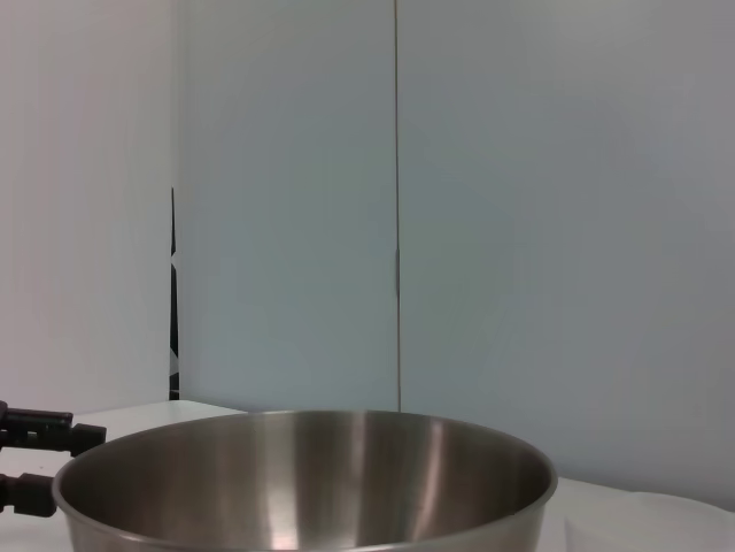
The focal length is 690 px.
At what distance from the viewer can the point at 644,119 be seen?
22.18 inches

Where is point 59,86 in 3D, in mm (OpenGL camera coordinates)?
(-383, 231, -850)

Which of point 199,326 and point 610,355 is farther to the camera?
point 199,326

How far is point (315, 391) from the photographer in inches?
33.61

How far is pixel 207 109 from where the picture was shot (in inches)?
37.61

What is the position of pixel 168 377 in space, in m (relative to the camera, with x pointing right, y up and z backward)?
(-0.302, -0.146, -1.020)

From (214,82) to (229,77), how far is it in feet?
0.112

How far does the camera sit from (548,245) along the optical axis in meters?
0.629

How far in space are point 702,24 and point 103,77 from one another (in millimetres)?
697

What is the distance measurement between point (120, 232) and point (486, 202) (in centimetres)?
52.2

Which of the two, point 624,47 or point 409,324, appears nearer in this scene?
point 624,47

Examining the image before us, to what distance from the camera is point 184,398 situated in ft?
3.431

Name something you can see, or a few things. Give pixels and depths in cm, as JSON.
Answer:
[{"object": "grain cup", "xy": [660, 524], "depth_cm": 51.0}]

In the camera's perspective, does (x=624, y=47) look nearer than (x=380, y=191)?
Yes

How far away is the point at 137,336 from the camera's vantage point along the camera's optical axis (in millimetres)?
974

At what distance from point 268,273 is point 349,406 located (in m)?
0.209

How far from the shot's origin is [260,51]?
2.848ft

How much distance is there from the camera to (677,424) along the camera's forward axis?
56.2 centimetres
